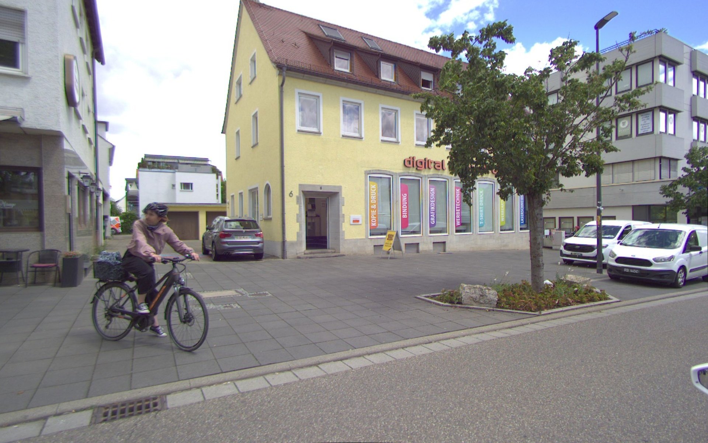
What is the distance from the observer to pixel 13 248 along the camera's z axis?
7.84m

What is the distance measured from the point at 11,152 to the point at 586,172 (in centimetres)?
1212

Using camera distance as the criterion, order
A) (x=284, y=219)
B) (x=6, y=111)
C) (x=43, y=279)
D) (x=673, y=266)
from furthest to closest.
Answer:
(x=284, y=219)
(x=673, y=266)
(x=43, y=279)
(x=6, y=111)

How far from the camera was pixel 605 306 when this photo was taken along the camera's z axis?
7.13 meters

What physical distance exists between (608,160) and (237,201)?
29.3 metres

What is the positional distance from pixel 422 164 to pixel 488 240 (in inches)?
243

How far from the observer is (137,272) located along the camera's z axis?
4249 mm

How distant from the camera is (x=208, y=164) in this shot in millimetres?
48794

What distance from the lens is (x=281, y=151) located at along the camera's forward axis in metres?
14.4

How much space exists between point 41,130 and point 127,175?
155ft

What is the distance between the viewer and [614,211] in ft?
86.4

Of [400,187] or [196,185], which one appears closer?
[400,187]

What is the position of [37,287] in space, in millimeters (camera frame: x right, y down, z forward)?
(-6181, 1185, 7037)

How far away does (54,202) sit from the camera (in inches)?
321

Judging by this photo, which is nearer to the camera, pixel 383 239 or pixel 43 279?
pixel 43 279

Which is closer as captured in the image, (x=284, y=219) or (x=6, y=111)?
(x=6, y=111)

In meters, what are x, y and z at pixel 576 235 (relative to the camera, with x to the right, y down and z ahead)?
(8.82, 0.42, 14.60)

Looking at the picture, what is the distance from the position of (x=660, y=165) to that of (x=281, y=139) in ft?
97.6

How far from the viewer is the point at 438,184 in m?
18.8

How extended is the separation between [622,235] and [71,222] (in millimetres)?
16105

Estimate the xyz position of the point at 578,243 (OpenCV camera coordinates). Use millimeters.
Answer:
(8509, 691, 13918)

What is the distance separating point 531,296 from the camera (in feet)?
23.5

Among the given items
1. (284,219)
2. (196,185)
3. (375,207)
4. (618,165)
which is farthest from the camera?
(196,185)
